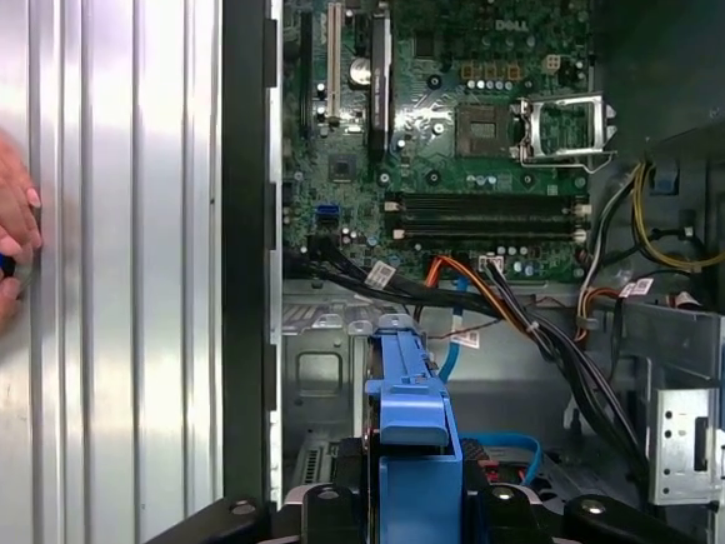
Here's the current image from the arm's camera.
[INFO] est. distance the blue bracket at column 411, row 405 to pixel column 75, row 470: 39 centimetres
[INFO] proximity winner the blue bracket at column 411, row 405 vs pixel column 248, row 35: the blue bracket at column 411, row 405
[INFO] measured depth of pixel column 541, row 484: 37 centimetres
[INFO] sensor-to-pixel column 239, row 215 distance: 23 centimetres
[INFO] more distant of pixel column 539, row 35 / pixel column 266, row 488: pixel column 539, row 35
